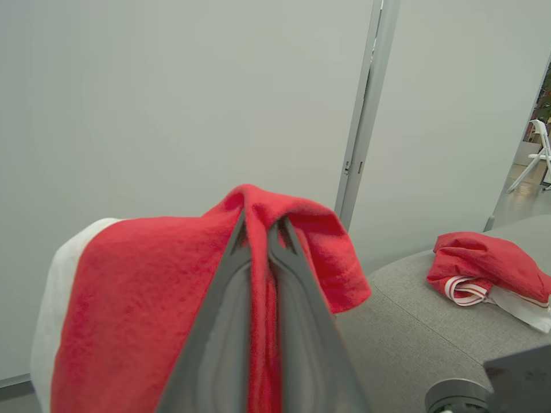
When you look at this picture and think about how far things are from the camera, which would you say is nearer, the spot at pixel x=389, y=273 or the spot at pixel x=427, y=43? The spot at pixel x=389, y=273.
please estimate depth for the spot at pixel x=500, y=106 1034mm.
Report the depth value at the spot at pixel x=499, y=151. 1151mm.
